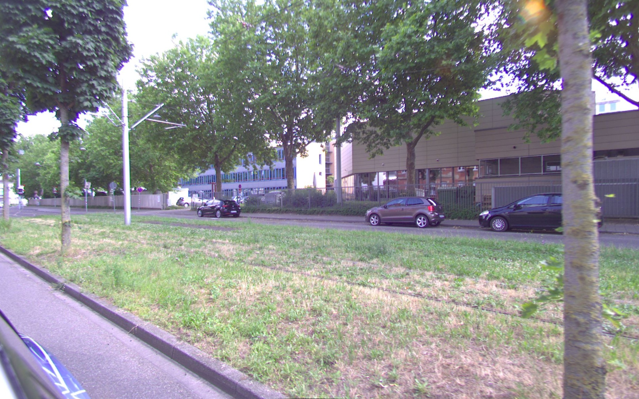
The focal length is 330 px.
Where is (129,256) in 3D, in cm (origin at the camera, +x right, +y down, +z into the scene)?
(-433, 132, 778)

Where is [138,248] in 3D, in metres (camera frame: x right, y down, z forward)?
(-4.82, 1.33, 9.12)

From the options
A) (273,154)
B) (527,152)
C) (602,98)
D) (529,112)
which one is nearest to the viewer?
(602,98)

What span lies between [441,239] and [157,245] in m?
8.52

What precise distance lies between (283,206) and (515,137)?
17232 millimetres

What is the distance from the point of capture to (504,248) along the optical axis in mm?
8480

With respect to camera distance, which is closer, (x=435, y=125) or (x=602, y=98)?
(x=602, y=98)

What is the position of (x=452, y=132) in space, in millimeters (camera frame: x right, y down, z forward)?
(10692, -4998, 25806)

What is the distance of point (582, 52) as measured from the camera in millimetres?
1783

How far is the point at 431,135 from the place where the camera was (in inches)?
1058

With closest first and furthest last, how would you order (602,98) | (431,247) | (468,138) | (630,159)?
(602,98)
(431,247)
(630,159)
(468,138)

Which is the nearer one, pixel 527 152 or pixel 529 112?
pixel 529 112

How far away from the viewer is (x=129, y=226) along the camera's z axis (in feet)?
54.0

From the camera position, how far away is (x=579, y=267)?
5874 millimetres

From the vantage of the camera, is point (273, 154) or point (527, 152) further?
point (273, 154)

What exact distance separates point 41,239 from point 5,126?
559 cm

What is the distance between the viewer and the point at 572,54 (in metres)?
1.83

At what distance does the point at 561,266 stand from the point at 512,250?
7.09 ft

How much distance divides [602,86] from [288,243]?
28.1 feet

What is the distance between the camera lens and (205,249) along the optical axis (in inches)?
350

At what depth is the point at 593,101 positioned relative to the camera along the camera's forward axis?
68.6 inches

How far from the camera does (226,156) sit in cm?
4067

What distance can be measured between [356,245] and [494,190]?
12.2 metres
